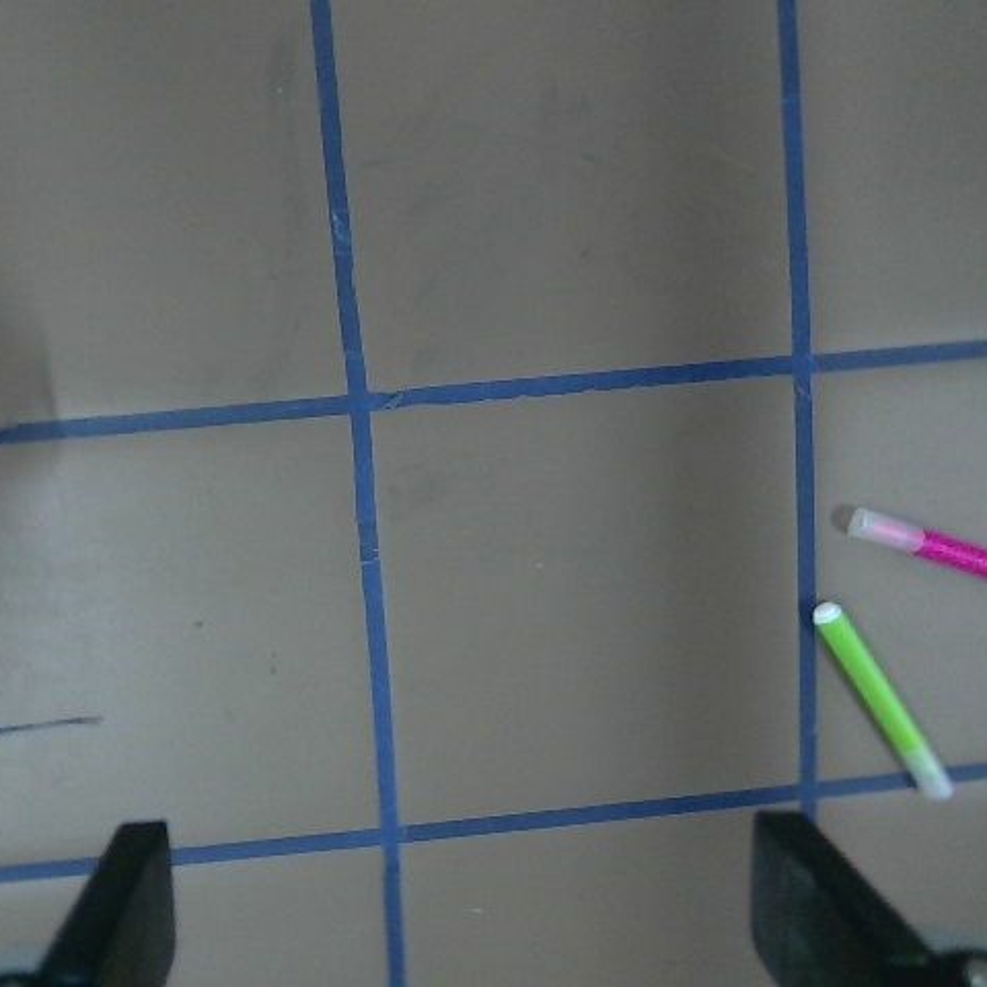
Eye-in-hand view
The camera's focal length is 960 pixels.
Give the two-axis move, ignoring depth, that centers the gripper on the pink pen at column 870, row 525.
right by 25.1 cm, up by 0.0 cm

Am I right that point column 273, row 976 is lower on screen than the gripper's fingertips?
yes

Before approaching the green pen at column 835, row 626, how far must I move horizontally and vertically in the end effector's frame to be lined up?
right by 23.2 cm, down by 5.4 cm

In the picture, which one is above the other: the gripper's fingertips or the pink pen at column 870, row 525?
the pink pen at column 870, row 525

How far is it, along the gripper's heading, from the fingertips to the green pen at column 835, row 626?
35.6 cm

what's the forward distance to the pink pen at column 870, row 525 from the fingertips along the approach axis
36.3 cm

